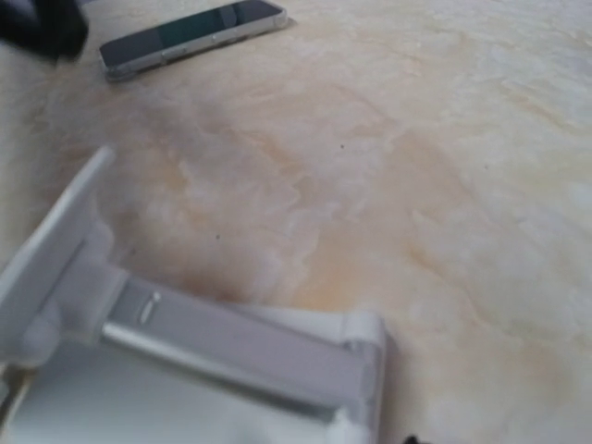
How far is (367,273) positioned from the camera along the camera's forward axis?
0.556ft

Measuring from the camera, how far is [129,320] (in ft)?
0.345

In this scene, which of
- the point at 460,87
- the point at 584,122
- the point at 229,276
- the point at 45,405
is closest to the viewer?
the point at 45,405

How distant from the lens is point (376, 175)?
0.691 feet

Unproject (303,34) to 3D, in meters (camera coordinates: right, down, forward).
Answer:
(0.010, -0.144, 0.348)

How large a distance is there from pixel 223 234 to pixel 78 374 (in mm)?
79

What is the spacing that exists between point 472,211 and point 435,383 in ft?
0.264

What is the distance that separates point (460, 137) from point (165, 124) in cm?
16.4

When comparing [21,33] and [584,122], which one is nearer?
[21,33]

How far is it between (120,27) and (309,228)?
350 mm

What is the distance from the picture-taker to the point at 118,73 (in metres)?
0.323

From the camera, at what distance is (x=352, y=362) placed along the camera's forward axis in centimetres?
11.4

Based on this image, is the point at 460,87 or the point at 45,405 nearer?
the point at 45,405

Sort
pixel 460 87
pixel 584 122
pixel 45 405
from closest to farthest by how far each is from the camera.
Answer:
1. pixel 45 405
2. pixel 584 122
3. pixel 460 87

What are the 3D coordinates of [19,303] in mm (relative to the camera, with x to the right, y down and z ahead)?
(-55, 16, 86)

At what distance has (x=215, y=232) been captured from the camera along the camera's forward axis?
0.638ft

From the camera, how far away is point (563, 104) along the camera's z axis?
241 millimetres

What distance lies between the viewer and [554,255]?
6.47 inches

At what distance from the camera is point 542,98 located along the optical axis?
248 millimetres

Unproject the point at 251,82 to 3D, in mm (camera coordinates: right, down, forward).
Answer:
(-26, -89, 294)

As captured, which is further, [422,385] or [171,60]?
[171,60]

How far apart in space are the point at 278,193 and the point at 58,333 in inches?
4.91

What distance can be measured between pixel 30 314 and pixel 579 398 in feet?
0.489
